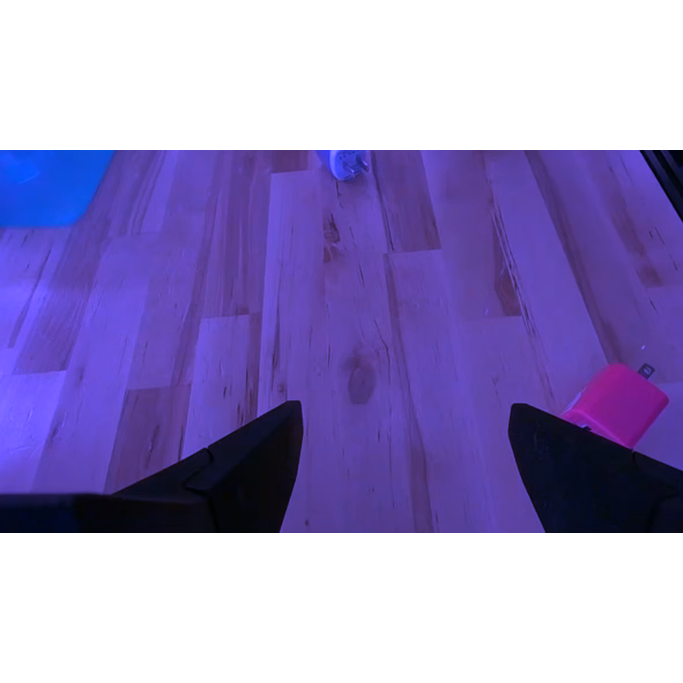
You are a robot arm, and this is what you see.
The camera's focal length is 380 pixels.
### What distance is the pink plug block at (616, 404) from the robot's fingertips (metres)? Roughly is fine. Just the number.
0.14

